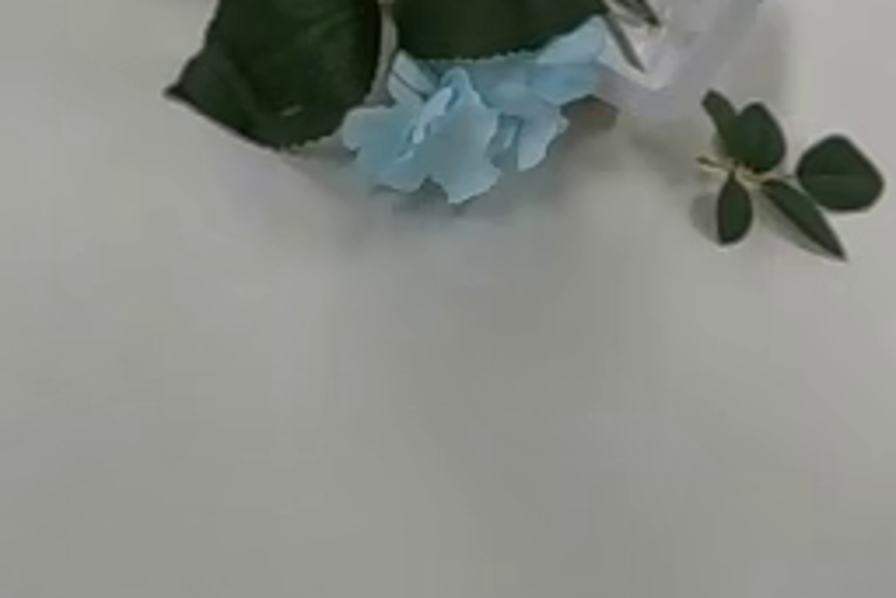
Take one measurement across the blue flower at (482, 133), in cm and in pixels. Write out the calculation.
True size ~ 5.7 cm
Endpoints: (470, 66), (492, 186)
Size in the image = sqrt((492 - 470)**2 + (186 - 66)**2) = 122 px
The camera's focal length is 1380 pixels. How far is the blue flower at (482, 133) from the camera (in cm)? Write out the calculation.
Depth = focal length * true size / size in the image = 1380 * 5.7 / 122 = 64.5 cm
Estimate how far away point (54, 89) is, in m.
0.59
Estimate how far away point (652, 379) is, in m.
0.60
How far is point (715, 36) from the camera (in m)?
0.69
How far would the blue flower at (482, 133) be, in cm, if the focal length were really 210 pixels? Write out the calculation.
Depth = focal length * true size / size in the image = 210 * 5.7 / 122 = 9.8 cm
